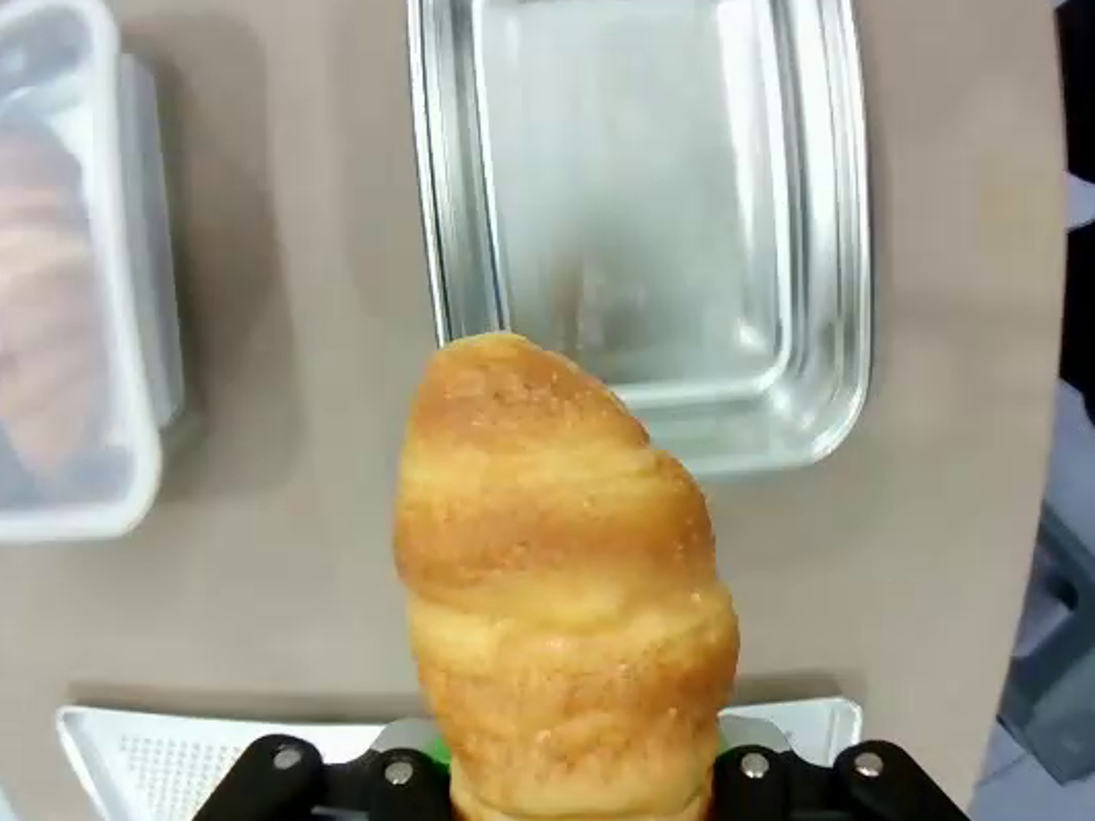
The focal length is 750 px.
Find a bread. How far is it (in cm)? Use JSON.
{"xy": [576, 634], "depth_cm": 8.9}
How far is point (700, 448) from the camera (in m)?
0.231
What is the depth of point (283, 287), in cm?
25.8
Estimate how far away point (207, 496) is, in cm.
28.3
